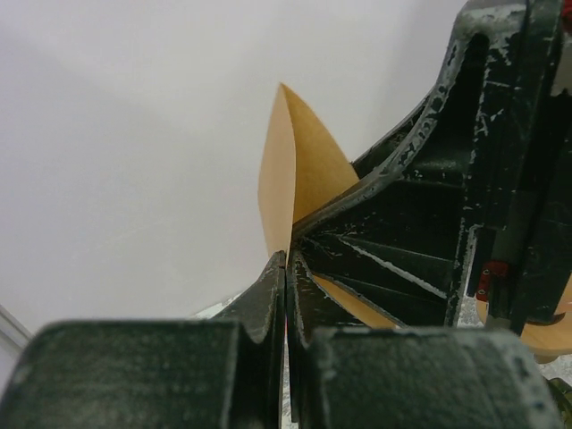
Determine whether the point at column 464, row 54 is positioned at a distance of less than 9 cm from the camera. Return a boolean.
true
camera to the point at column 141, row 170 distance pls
The point at column 141, row 170 sits about 58.7 cm away.
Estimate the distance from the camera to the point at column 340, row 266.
14.4 cm, roughly.
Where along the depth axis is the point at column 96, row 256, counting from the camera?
Looks like 62.2 cm.
